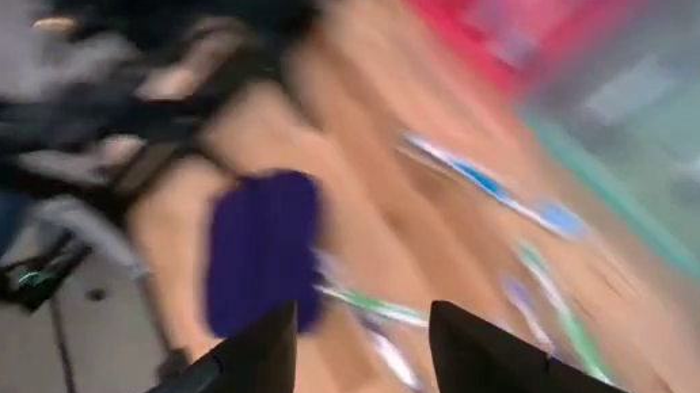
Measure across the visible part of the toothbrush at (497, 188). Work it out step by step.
True size ≈ 17.9 cm
Opposite edges: (408, 144), (584, 232)
Size in the image = √((584 - 408)² + (232 - 144)²) = 197 px
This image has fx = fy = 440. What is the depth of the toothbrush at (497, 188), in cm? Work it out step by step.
Depth = focal length × true size / size in the image = 440 × 17.9 / 197 = 40.0 cm
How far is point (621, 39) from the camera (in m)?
0.363
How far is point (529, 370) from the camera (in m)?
0.069
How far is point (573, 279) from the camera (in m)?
0.350
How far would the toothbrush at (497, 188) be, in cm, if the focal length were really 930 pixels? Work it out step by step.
Depth = focal length × true size / size in the image = 930 × 17.9 / 197 = 84.5 cm
